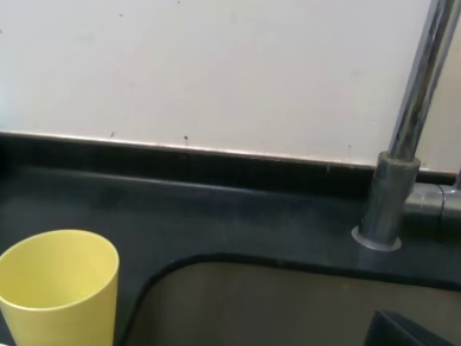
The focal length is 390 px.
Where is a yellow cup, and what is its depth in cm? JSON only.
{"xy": [55, 271], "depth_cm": 27.8}
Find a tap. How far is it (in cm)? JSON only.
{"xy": [399, 196], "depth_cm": 38.0}
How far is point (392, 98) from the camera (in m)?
0.453
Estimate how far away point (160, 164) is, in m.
0.529
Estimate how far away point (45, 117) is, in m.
0.544
